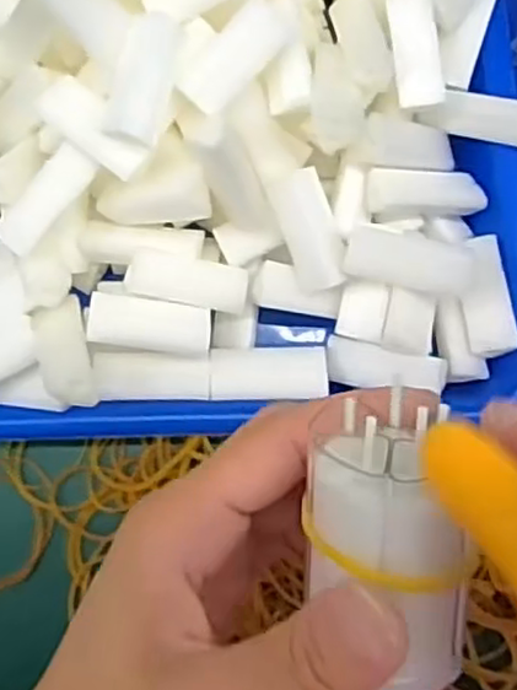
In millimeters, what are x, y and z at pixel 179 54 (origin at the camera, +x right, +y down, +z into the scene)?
(-29, -106, 275)

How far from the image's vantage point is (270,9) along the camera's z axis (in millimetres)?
276

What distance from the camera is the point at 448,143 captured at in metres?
0.320

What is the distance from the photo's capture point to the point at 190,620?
20.8 cm

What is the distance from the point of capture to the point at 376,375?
0.314m

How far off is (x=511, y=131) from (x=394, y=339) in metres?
0.095

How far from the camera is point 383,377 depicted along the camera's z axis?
1.029 ft

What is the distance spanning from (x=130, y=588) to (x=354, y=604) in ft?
0.188

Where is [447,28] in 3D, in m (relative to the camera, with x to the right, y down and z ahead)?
(0.078, -0.130, 0.311)

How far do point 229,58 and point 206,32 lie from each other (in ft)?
0.042

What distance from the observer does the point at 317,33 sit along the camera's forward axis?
30.5 cm

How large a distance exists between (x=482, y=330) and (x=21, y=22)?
210mm

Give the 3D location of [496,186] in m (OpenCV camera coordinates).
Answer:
(0.098, -0.066, 0.323)

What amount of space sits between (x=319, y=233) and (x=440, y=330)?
0.066 m

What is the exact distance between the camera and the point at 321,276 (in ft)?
0.976

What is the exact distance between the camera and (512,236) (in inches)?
12.47

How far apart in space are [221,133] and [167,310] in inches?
2.80

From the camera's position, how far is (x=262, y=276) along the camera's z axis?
308mm
